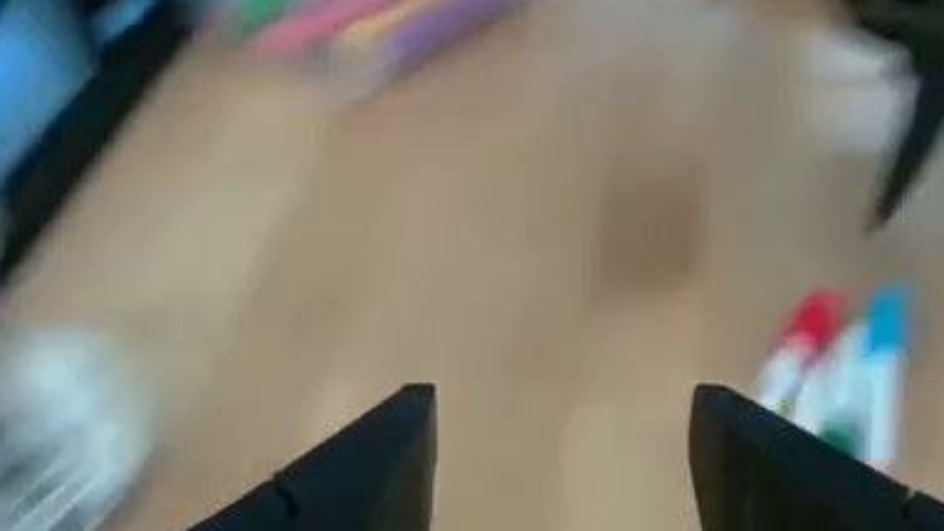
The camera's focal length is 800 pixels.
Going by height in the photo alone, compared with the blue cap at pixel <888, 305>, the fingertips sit lower.
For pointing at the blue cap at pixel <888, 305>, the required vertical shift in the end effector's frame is down.
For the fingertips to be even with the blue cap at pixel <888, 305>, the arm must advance 20.5 cm.
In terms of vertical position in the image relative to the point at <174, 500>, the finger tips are further up.
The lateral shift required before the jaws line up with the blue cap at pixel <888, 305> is 15.2 cm to the right.
